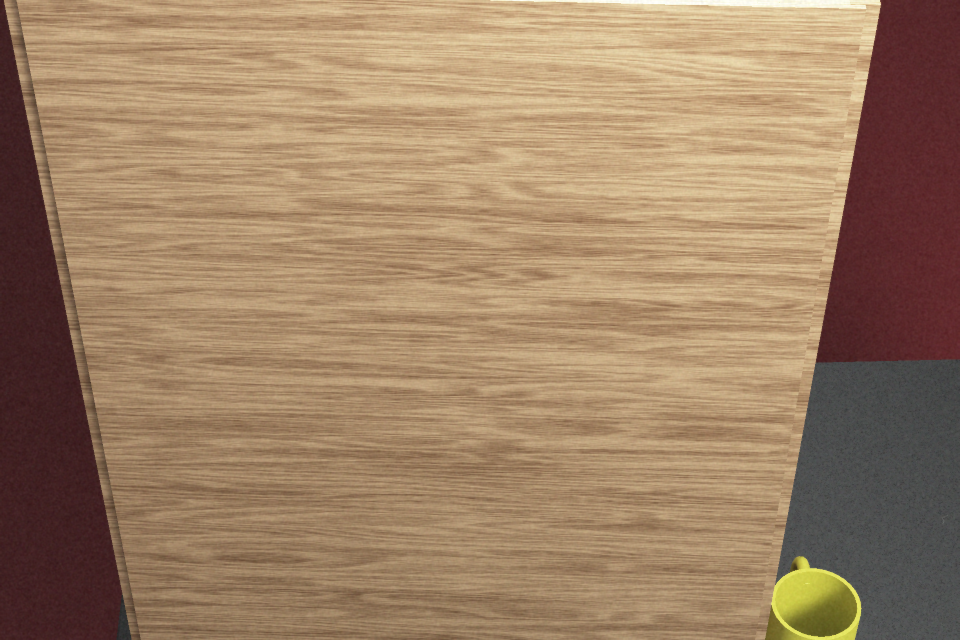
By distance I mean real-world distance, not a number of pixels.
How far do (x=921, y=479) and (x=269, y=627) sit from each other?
60.7cm

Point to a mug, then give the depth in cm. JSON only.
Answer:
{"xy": [813, 606], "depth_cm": 153.8}

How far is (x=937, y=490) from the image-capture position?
5.574 feet

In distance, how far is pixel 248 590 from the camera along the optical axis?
4.759 feet

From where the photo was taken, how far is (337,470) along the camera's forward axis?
1.352 meters

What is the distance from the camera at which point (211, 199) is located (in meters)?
1.180

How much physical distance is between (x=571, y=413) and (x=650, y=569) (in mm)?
178

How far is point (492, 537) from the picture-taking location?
139.8cm

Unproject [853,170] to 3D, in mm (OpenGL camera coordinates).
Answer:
(579, 232, -2977)

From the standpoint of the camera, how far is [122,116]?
1.137 meters

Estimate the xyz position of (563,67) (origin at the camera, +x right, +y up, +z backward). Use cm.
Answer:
(4.8, 14.5, -110.2)

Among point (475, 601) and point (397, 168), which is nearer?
point (397, 168)

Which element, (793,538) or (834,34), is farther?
(793,538)

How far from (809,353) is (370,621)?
16.65 inches

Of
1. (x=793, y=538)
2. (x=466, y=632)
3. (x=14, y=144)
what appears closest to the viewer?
(x=466, y=632)

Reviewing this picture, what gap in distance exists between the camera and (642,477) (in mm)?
1347

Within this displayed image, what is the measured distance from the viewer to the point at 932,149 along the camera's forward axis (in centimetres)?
301.5

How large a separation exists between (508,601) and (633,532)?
0.123 m
